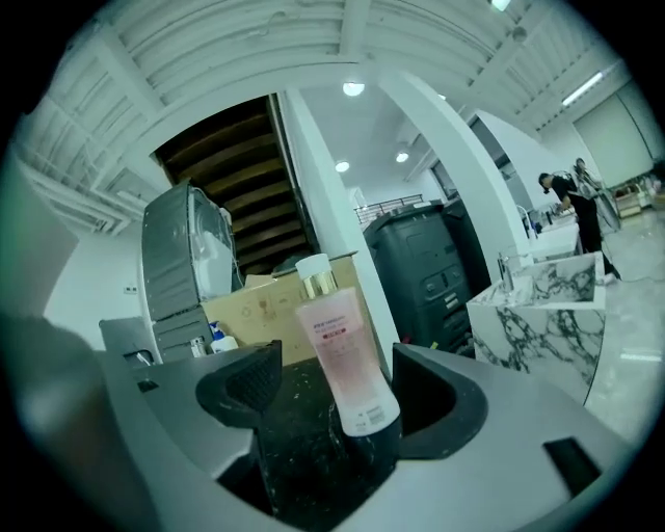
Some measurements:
How far is the bottle at (338, 342) from me, looking through this camera? Use cm. Format: JSON
=> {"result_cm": 15.1}
what depth is pixel (237, 220) at
Use cm. Format: JSON
=> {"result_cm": 182.9}
Could you check if pixel (285, 373) is closer to the camera than 20 centimeters? Format: JSON
=> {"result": false}
delta depth pixel (247, 180) vs pixel (325, 287)? Use cm. Format: JSON
=> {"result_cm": 131.3}
does pixel (346, 213) sit further than 100 centimeters away from the lens
Format: JSON
=> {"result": false}
Which has the larger distance to the camera, pixel (273, 165) or pixel (325, 409)? Format: JSON
=> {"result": "pixel (273, 165)"}
